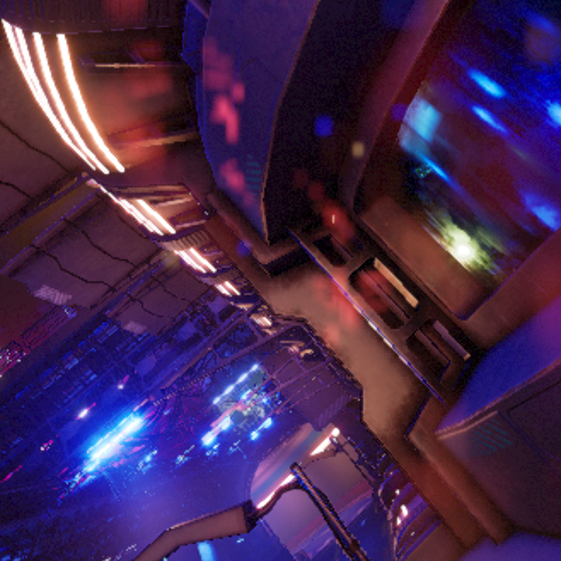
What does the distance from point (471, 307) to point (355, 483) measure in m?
83.8

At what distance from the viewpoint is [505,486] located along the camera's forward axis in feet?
10.0

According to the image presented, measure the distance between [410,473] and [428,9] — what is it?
3.01 m

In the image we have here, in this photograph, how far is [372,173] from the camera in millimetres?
3446

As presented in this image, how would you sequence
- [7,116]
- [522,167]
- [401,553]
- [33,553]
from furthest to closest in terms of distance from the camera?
[33,553]
[7,116]
[401,553]
[522,167]

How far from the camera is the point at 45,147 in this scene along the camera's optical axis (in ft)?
31.1

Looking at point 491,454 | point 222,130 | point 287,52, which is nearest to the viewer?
point 287,52

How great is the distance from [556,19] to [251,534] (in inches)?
2552

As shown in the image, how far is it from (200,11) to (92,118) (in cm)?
160

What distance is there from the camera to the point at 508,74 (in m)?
2.49

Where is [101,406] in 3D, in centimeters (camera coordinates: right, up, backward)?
(-935, -630, -2983)

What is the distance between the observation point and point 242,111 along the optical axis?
2991 millimetres

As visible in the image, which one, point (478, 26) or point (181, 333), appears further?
point (181, 333)

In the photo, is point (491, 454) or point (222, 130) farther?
point (222, 130)

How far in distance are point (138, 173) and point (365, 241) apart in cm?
237

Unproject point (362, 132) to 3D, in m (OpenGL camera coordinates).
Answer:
(0.48, 0.88, -3.11)

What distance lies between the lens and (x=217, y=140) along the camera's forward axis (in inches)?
137

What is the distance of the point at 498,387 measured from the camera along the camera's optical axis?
269 cm

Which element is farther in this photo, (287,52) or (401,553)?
(401,553)

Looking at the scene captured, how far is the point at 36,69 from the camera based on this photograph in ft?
12.2

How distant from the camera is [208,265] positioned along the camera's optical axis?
8.03 meters

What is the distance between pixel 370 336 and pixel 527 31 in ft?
8.18

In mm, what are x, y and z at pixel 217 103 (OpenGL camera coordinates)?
(-384, 1088, -3182)
